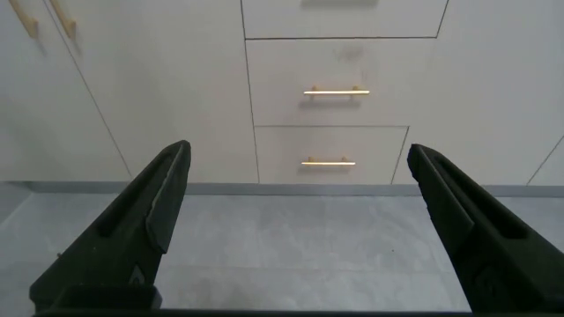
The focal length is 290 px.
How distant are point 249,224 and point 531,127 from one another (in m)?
0.805

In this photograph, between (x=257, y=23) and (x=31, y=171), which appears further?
(x=31, y=171)

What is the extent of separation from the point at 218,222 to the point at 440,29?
0.767 m

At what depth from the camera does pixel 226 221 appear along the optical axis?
90.4 centimetres

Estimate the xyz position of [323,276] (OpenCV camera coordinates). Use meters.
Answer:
(0.114, 0.316, 0.764)

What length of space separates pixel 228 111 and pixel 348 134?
309 mm

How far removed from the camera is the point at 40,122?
780 mm

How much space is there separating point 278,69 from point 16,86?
2.156ft

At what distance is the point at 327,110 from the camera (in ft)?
2.291

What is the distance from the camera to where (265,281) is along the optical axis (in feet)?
2.505

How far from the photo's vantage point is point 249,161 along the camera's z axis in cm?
82.4

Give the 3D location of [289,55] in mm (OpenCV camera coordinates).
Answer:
(18, -218, 619)

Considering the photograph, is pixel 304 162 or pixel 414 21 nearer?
pixel 414 21

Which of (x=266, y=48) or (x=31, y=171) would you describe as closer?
(x=266, y=48)

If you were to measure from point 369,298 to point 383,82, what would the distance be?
0.533 metres

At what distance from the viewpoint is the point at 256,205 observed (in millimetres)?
941

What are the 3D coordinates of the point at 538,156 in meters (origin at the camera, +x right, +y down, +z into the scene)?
(0.713, -0.003, 0.791)

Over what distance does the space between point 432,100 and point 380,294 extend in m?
0.498

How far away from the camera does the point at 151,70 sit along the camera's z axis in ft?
2.160

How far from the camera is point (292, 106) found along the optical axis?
69.6 centimetres

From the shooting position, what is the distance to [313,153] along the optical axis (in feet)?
2.579
